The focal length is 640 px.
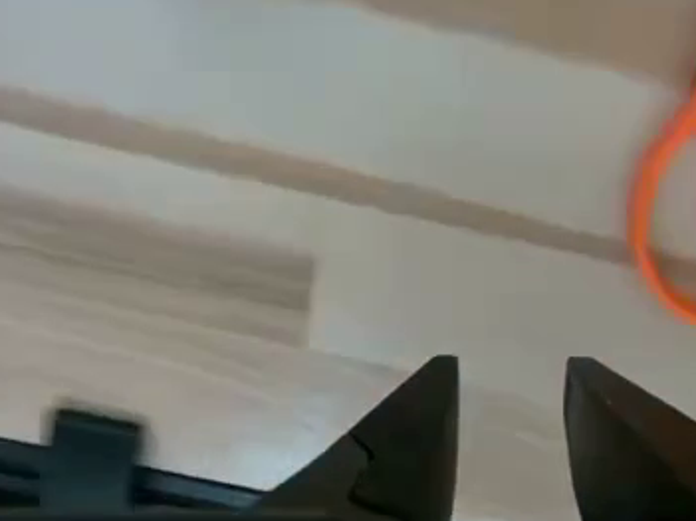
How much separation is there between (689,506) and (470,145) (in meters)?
0.10

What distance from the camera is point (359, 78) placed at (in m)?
0.14

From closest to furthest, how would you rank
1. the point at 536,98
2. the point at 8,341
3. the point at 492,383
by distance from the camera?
the point at 536,98 < the point at 492,383 < the point at 8,341

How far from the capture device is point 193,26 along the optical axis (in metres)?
0.15

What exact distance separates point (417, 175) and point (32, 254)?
10.2 cm

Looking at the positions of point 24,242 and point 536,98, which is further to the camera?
point 24,242

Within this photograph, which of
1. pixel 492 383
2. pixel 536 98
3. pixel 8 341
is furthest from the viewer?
pixel 8 341

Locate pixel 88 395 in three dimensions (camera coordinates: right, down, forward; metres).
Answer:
(-0.072, 0.038, 0.196)

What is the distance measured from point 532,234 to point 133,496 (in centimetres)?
13.9

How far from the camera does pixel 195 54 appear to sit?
0.490 ft

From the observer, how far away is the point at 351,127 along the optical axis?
0.491 ft

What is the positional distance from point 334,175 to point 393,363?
0.176ft

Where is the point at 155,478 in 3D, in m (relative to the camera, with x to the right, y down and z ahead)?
(-0.056, 0.065, 0.202)

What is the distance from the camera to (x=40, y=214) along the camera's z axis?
173mm

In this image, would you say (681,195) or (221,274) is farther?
(221,274)

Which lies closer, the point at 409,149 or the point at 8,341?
the point at 409,149

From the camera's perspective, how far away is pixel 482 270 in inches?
6.22

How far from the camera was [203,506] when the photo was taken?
0.20 m

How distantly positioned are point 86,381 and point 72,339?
0.01 metres

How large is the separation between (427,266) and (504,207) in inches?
0.97

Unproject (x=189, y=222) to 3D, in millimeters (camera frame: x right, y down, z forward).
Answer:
(-38, -9, 167)

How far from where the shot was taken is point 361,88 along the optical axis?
0.477ft

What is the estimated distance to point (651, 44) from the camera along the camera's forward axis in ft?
0.42
